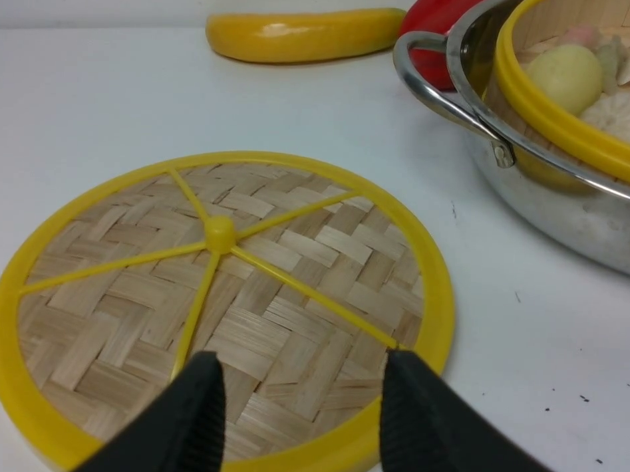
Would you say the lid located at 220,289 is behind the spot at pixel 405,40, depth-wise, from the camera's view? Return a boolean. false
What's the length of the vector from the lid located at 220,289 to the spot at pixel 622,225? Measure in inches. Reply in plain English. Straight-line distance, the lid located at 220,289 to the spot at pixel 622,225: 7 in.
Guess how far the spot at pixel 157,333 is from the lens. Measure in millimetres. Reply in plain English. The spot at pixel 157,333 sits 255 mm from the camera.
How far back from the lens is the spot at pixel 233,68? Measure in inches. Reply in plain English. The distance between the lens and the spot at pixel 233,68 is 19 in.
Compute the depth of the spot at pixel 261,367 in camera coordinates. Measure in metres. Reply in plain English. The camera sees the spot at pixel 261,367 at a depth of 0.24 m.
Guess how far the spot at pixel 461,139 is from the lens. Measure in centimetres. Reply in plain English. Relative to the camera, the spot at pixel 461,139 sits at a depth of 42 cm.
